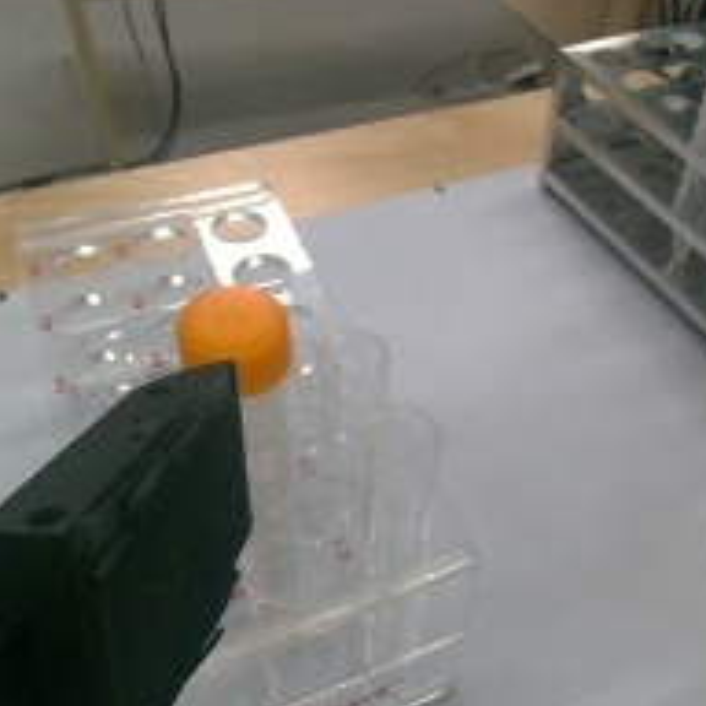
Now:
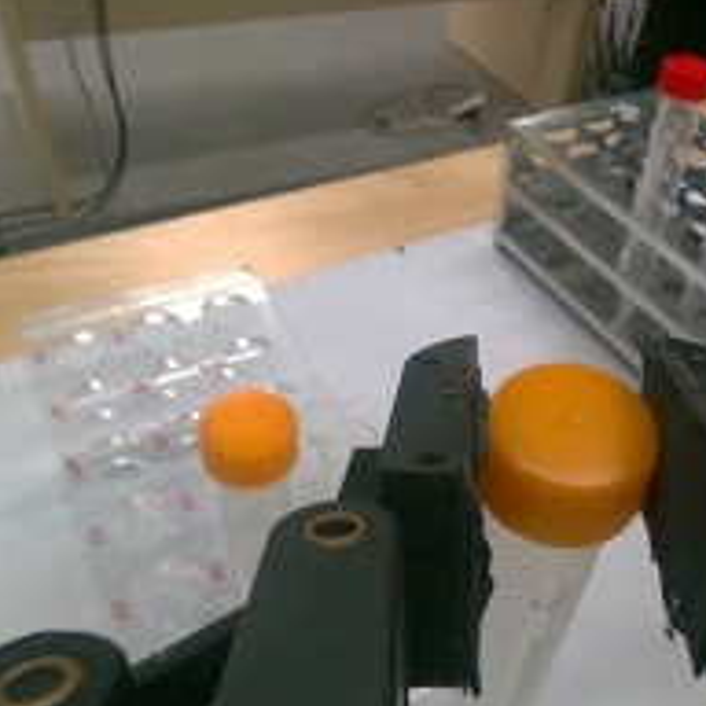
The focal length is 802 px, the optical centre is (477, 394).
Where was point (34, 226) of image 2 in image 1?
hidden
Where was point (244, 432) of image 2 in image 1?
[226, 331]
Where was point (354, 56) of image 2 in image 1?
[411, 22]
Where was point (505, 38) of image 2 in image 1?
[565, 4]
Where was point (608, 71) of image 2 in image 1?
hidden
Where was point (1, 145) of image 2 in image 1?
[60, 105]
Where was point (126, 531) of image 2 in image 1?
hidden
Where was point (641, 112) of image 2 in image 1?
out of view
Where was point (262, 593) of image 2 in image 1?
on the gripper
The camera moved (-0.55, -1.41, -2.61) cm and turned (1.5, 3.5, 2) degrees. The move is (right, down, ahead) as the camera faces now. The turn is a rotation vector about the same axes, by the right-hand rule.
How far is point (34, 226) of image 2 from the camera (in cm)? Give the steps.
In image 1: hidden, so can't triangulate
Depth by eye ≈ 151.2 cm
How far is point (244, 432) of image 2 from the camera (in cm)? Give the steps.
In image 1: (226, 331)
Lens distortion: small
Without the rotation = (226, 331) rotated by (-1.5, -3.5, -2) degrees = (170, 361)
Parallax in x = 170 - 244 = -74 px
Pixels from centre = 170 - 477 = -307 px
Depth = (focal length × move right - pixels from centre × move ahead) / parallax = (802 × (-0.55) - (-307) × (-2.61)) / (-74) = (-441.1 - 801.27) / (-74) = -1242.37 / (-74) = 16.8 cm
